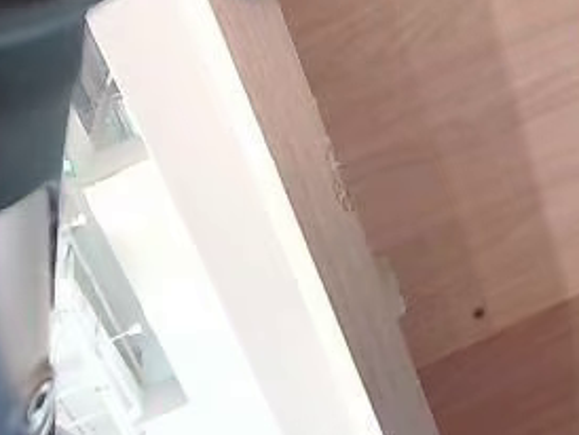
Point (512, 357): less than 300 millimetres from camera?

no

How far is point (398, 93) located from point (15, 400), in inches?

14.8 inches

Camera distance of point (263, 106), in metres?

0.165 metres

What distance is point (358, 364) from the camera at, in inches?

7.5 inches

